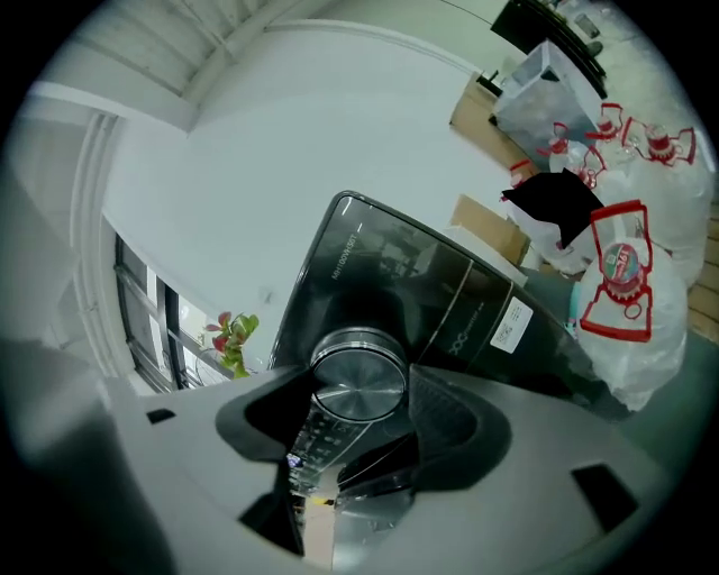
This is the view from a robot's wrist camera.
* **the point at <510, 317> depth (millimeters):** 100
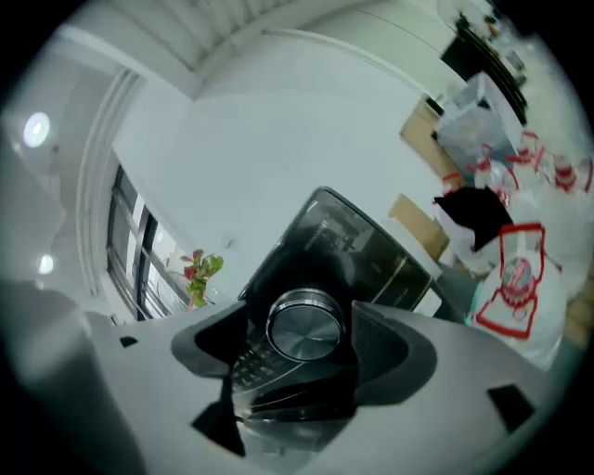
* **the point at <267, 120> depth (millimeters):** 822
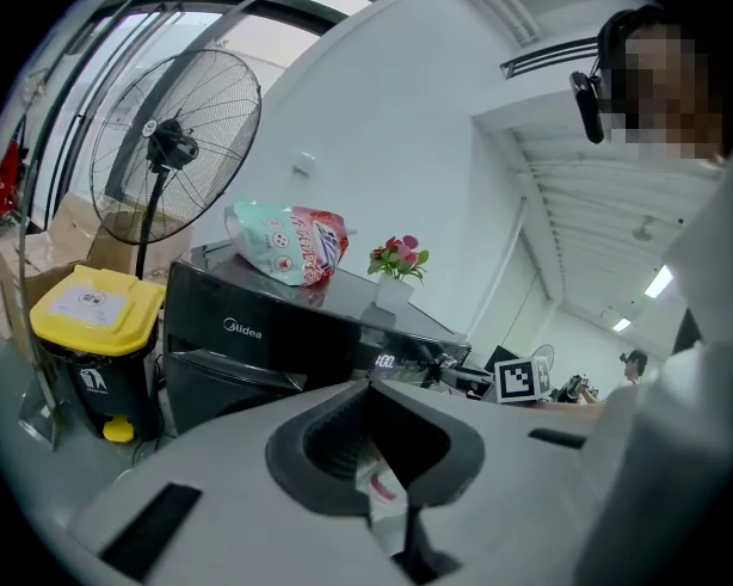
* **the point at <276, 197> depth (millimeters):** 767
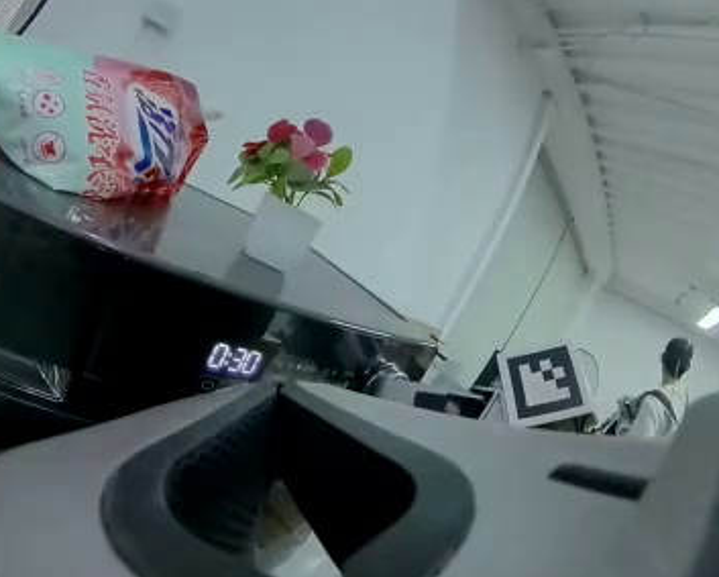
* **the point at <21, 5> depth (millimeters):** 189
